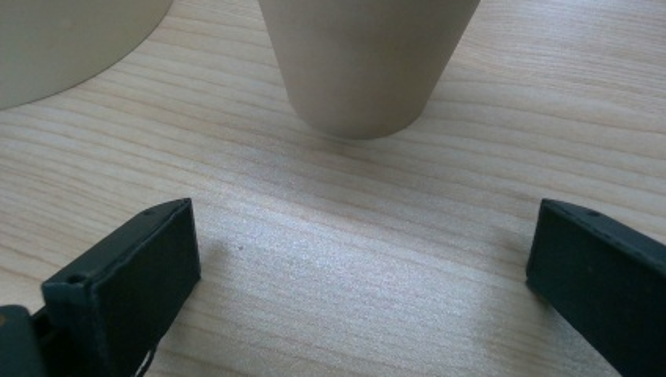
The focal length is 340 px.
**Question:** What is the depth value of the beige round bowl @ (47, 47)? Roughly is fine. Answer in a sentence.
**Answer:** It's roughly 12 centimetres from the lens.

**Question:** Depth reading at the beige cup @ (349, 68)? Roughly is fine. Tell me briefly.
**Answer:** Close to 8 centimetres.

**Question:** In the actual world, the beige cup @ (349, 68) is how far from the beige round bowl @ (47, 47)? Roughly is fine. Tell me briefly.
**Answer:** Approximately 11 centimetres.

